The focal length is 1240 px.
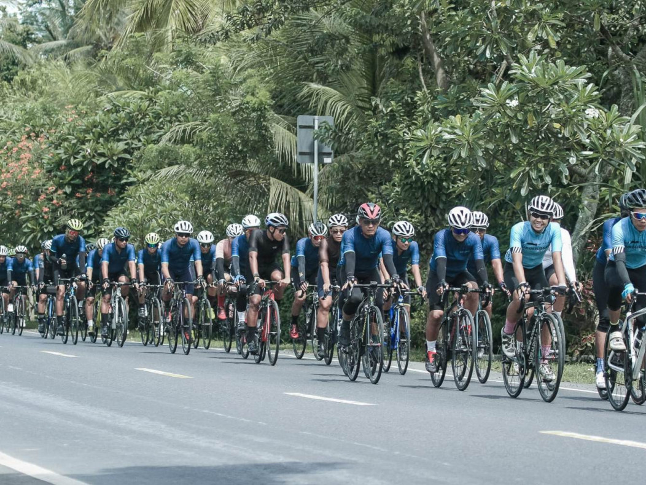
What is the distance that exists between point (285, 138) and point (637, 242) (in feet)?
49.8

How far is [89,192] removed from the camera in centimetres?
3315

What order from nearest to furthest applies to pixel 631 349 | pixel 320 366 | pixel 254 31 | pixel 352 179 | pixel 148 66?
1. pixel 631 349
2. pixel 320 366
3. pixel 352 179
4. pixel 254 31
5. pixel 148 66

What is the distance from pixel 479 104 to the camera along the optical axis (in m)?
15.3

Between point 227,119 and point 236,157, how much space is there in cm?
80

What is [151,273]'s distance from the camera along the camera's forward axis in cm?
2154

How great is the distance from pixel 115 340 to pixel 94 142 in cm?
1134

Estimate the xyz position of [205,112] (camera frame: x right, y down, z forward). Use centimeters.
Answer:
(-265, -292, 2798)

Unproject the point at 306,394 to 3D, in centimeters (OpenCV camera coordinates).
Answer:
(-17, 150, 1230)

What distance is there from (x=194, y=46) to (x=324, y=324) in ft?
48.7

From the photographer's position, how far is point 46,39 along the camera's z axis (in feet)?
215

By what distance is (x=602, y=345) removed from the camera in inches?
473

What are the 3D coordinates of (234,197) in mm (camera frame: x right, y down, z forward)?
(-1859, -952, 26003)

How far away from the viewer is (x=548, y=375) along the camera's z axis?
11.7 meters

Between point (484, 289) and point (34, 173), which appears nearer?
point (484, 289)

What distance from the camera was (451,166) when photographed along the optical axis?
19.5 m

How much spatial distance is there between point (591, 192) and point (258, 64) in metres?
12.1

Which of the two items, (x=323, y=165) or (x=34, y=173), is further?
(x=34, y=173)

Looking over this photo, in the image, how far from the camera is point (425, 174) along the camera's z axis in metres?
20.7

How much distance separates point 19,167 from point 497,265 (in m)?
22.6

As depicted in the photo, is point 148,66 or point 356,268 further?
point 148,66

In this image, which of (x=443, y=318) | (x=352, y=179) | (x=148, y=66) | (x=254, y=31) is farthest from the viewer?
(x=148, y=66)

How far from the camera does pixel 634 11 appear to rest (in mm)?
17985
